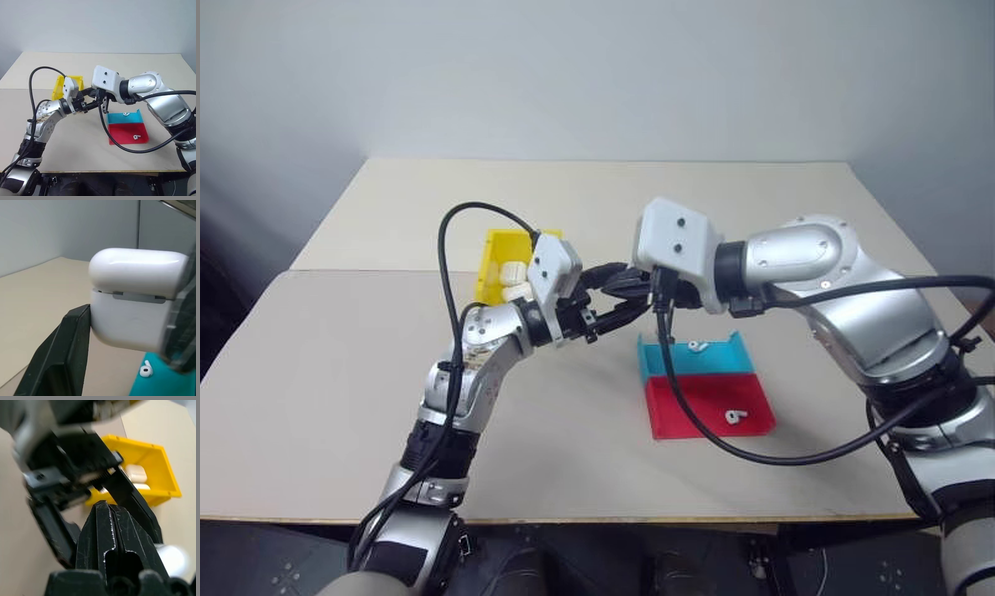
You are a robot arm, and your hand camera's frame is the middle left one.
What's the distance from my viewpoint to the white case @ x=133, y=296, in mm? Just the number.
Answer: 80
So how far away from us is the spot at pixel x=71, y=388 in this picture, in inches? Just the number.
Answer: 2.6
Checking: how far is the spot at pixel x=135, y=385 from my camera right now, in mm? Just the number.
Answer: 244
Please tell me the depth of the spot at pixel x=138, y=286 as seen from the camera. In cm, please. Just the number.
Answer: 7.4
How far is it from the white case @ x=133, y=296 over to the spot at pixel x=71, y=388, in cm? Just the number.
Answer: 4.2
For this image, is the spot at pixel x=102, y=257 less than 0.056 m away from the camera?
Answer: Nope.
